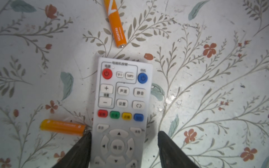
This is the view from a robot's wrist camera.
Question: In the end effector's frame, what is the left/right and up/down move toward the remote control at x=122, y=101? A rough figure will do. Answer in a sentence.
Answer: Correction is 0 cm to the left and 4 cm up.

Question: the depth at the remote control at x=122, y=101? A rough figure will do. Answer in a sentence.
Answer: Its depth is about 8 cm.

